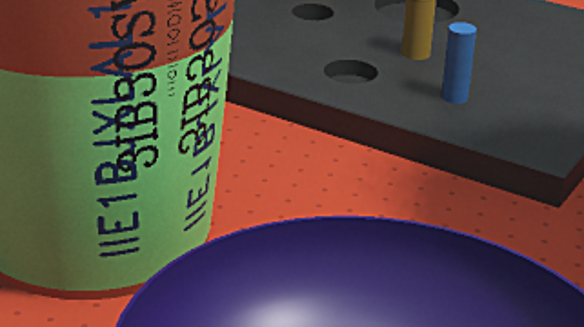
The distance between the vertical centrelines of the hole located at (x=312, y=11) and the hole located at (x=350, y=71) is 49 mm.
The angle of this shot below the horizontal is 30 degrees.
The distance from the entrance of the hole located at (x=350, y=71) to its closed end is 6 mm.
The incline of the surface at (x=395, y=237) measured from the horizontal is 83 degrees.
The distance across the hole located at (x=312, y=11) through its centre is 15 mm.
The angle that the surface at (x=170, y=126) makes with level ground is 86 degrees.
